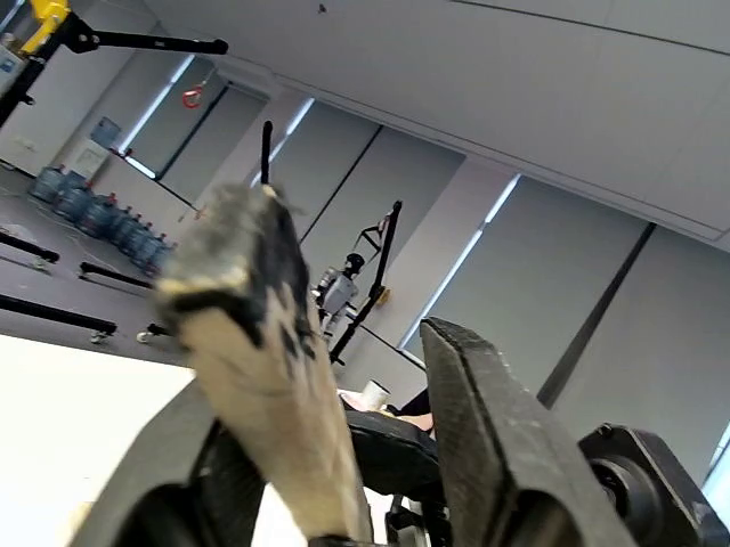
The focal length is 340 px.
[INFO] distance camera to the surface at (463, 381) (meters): 0.07
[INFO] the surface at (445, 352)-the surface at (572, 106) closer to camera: surface at (445, 352)
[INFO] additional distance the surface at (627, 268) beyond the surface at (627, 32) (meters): 0.73
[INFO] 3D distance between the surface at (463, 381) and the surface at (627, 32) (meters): 1.91
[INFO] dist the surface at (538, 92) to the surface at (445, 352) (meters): 2.19
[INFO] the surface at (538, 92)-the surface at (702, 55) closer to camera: surface at (702, 55)
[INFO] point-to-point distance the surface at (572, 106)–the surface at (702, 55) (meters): 0.55
